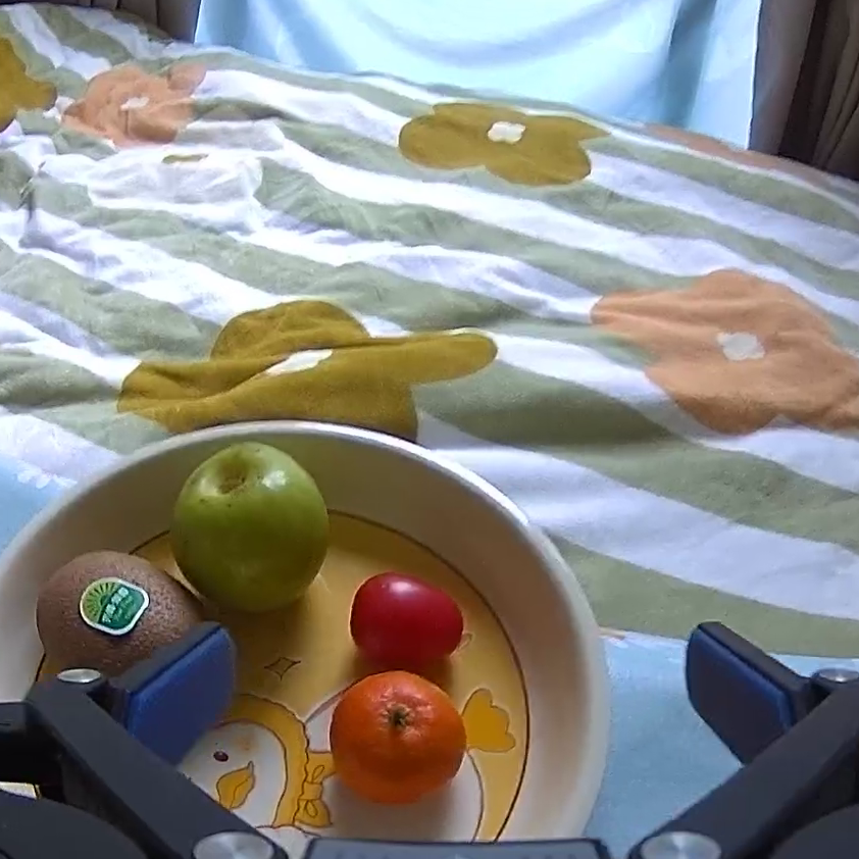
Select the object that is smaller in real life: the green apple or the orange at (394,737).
orange
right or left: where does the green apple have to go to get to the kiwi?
left
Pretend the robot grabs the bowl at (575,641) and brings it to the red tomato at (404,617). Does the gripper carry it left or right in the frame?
left
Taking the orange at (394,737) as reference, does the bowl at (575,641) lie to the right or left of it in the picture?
right
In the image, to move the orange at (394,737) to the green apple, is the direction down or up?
up
